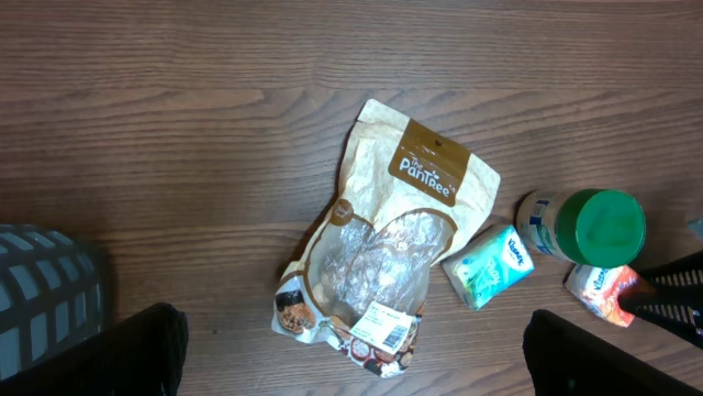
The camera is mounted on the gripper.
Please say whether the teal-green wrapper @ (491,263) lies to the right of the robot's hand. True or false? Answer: True
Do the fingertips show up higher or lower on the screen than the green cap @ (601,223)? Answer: Lower
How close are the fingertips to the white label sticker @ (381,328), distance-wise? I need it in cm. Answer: 22.6 cm
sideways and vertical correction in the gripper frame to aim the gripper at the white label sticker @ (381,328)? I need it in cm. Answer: 2.5 cm right / 16.2 cm down
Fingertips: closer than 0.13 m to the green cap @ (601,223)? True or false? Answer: False
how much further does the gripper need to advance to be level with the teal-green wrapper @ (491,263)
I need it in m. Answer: 0.201 m
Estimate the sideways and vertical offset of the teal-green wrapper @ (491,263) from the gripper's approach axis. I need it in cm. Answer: 12.9 cm right / 12.7 cm down
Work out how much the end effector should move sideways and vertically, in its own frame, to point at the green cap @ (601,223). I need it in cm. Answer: 20.2 cm right / 7.2 cm down
